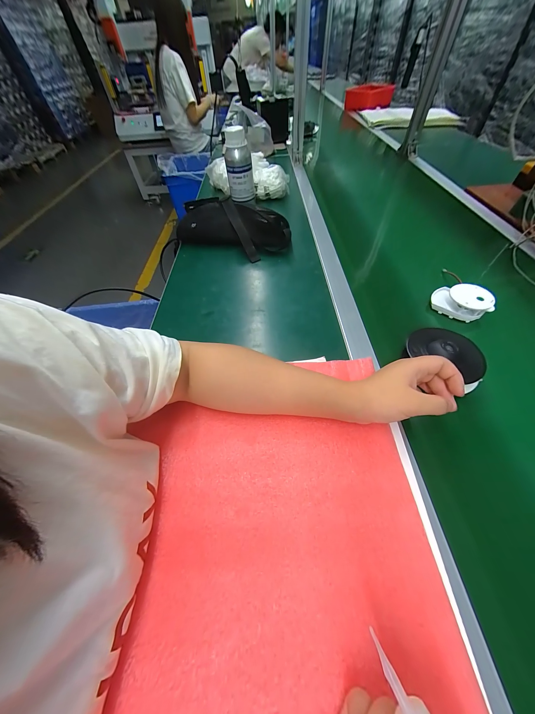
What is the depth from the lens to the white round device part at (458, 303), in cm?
39.9
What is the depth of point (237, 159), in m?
0.591
